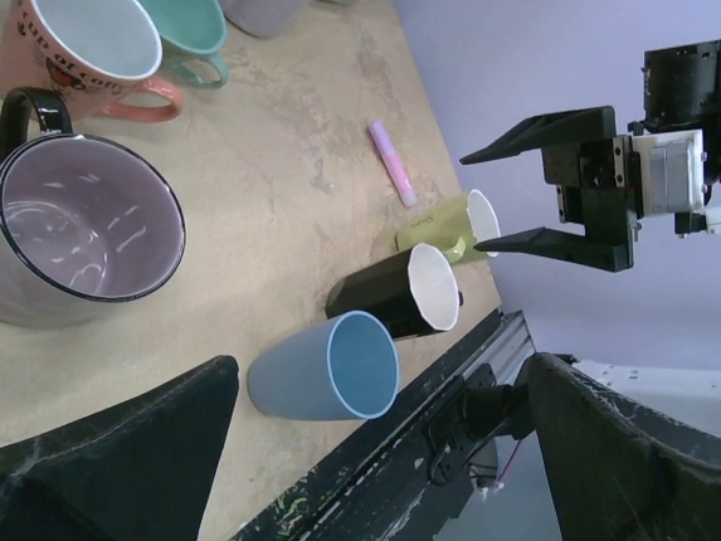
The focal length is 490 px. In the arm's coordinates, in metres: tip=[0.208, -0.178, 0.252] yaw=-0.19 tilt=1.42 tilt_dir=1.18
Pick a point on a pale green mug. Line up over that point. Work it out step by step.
Pale green mug: pixel (459, 223)
Where the gripper would land: (49, 446)
Offset right in the picture ≈ 0.292 m
Offset up in the picture ≈ 0.270 m
Picture right, in the arm's axes = (cos(yaw), sin(yaw)) = (cos(-0.19), sin(-0.19)) = (0.982, -0.189)
Picture up, in the arm's axes = (-sin(yaw), cos(yaw)) = (0.189, 0.982)
Move = offset right * picture right + offset up * picture up = 0.292 * (0.982, -0.189) + 0.270 * (0.189, 0.982) = (0.338, 0.210) m
Goal = tip + move = (0.208, -0.178) + (0.338, 0.210) = (0.546, 0.032) m
Distance to move = sqrt(0.338^2 + 0.210^2) = 0.398 m
Already lined up (within 0.02 m)? 0.398 >= 0.02, so no
